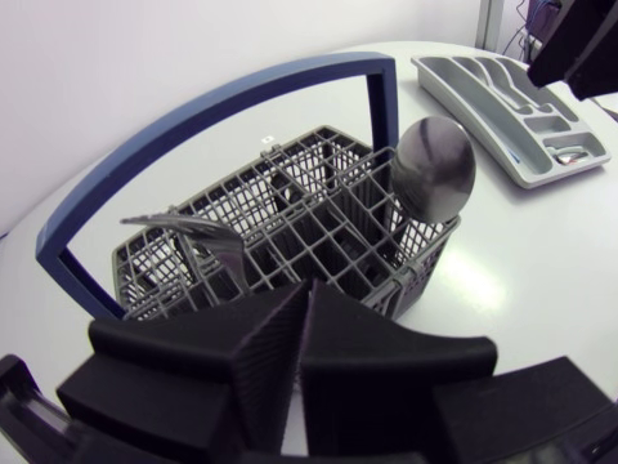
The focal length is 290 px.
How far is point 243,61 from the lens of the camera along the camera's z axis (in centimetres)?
59.0

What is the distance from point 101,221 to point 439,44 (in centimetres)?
94.5

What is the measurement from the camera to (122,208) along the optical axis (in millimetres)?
406

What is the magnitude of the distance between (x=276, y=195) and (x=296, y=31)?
23.98 inches

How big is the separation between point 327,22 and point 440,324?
741mm

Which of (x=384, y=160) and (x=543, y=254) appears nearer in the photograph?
(x=384, y=160)

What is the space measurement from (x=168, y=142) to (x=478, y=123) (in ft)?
1.356

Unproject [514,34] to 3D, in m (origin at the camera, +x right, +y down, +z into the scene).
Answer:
(0.994, -0.956, 0.911)

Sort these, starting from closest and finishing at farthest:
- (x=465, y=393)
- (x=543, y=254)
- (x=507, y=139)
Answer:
(x=465, y=393) → (x=543, y=254) → (x=507, y=139)

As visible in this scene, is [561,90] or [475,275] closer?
[475,275]

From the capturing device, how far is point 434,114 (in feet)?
1.461

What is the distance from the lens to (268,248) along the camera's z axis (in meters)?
0.176

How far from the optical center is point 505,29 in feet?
2.921

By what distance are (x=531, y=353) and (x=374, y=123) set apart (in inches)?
10.35

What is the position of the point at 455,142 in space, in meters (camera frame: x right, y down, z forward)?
(0.055, -0.033, 0.096)

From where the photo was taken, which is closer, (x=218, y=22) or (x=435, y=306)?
(x=435, y=306)

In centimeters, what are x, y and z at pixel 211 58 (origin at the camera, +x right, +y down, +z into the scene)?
(-22.5, -38.0, 54.3)

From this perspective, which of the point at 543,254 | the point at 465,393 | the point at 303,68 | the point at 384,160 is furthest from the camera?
the point at 543,254

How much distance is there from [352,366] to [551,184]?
0.458 metres

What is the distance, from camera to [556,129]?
1.189 ft

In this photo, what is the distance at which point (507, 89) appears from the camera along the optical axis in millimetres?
460

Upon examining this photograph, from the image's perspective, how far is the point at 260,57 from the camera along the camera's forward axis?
1.985 ft

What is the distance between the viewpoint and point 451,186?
4.22 inches
